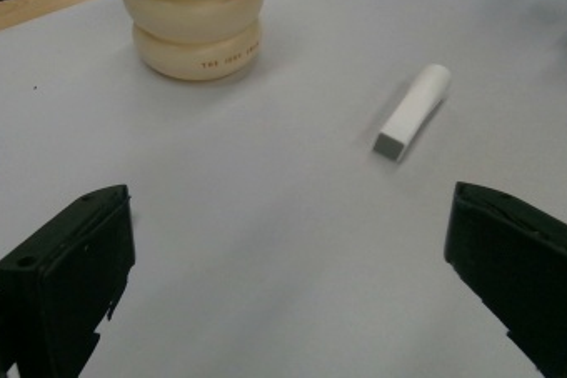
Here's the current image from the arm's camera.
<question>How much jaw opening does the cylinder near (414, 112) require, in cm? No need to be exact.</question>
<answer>about 2 centimeters</answer>
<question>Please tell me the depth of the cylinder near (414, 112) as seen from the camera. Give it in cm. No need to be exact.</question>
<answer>about 24 centimeters</answer>
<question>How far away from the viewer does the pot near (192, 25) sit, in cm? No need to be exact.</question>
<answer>about 24 centimeters</answer>
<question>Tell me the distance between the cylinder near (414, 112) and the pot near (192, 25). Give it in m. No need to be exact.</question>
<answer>about 0.16 meters</answer>
